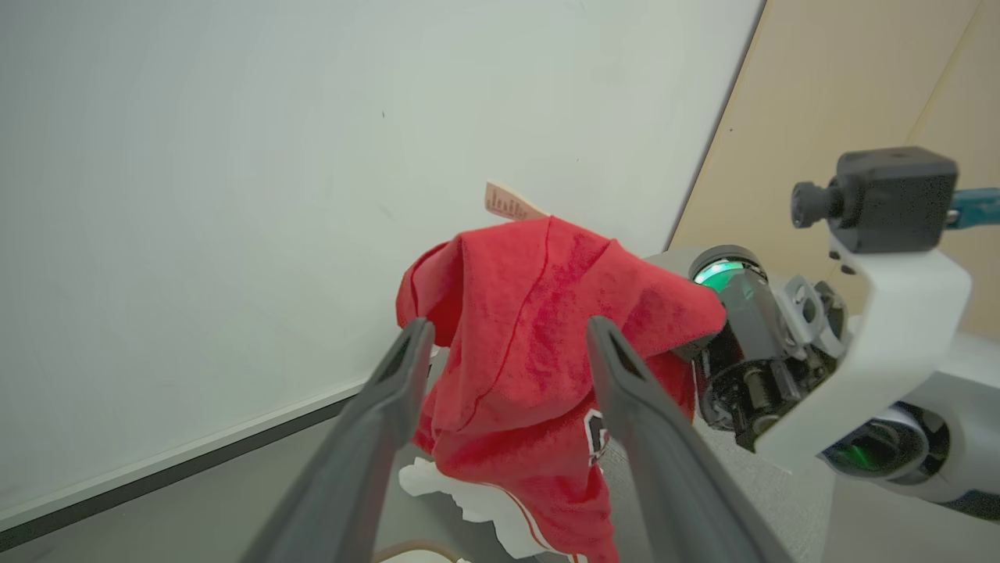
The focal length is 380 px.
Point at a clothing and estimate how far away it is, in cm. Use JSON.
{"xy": [508, 288], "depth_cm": 16.4}
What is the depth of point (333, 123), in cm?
56.5
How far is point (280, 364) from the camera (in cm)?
67.2
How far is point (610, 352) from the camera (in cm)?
9.2
